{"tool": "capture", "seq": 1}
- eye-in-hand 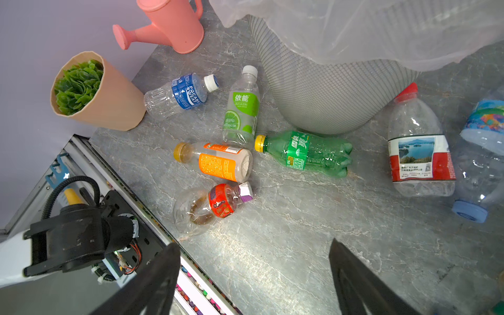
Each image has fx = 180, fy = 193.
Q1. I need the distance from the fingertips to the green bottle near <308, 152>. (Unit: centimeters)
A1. 21.4 centimetres

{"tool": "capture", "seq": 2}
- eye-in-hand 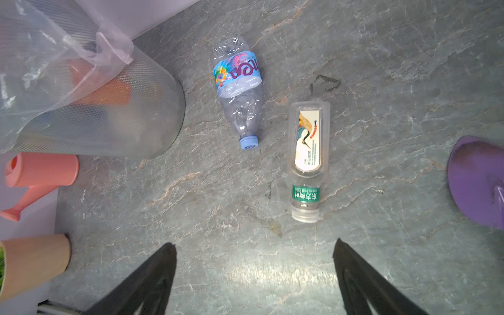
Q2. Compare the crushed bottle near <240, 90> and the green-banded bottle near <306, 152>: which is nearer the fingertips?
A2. The green-banded bottle

